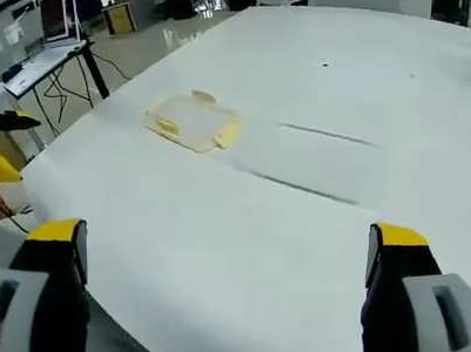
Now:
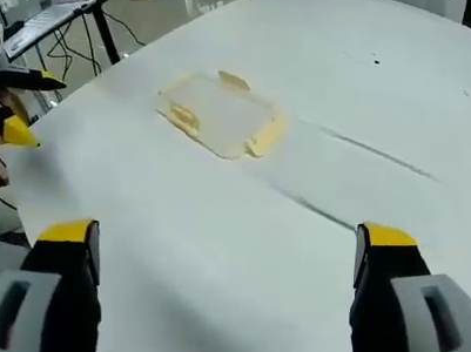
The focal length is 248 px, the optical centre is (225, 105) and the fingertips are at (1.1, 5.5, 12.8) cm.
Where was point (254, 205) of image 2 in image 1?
[222, 181]
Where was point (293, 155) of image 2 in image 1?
[251, 144]
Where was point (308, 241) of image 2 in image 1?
[268, 201]
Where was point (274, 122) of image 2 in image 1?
[235, 123]
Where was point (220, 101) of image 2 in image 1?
[193, 113]
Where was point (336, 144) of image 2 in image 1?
[286, 131]
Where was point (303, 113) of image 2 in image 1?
[259, 113]
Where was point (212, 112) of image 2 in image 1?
[187, 120]
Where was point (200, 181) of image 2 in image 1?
[180, 170]
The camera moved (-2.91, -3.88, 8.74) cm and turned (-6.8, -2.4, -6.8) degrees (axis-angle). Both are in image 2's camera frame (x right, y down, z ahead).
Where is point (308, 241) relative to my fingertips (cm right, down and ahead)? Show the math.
In image 1: (268, 201)
Lens distortion: too large to triangulate
Depth ~ 19.4 cm
Right of the camera ~ 7.6 cm
Down from the camera ~ 12.5 cm
From the fingertips = (right, down, depth) - fingertips = (7.6, 12.5, 19.4) - (1.1, 5.5, 12.8) = (6.5, 7.0, 6.6) cm
Between the fingers? no
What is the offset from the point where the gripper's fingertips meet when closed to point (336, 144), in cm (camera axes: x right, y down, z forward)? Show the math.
In image 1: (286, 131)
Lens distortion: too large to triangulate
Depth ~ 27.7 cm
Right of the camera ~ 13.5 cm
Down from the camera ~ 4.8 cm
From the fingertips = (right, down, depth) - fingertips = (13.5, 4.8, 27.7) - (1.1, 5.5, 12.8) = (12.4, -0.7, 14.9) cm
Between the fingers? no
